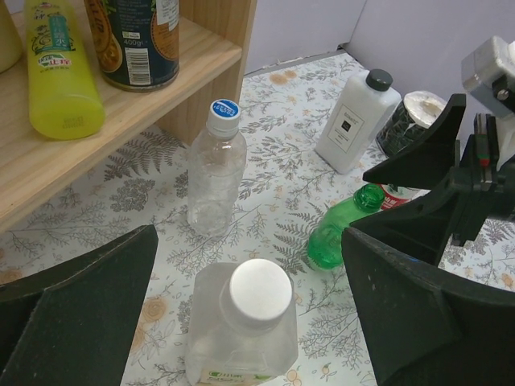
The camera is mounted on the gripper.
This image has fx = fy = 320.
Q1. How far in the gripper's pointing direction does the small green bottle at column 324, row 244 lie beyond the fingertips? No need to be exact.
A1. approximately 13 centimetres

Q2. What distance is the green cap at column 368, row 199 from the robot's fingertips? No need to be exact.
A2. approximately 23 centimetres

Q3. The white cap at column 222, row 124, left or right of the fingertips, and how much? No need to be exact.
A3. left by 3 centimetres

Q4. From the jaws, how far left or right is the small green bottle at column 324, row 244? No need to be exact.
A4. right by 10 centimetres

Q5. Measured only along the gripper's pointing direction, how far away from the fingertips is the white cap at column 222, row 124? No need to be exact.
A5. approximately 16 centimetres

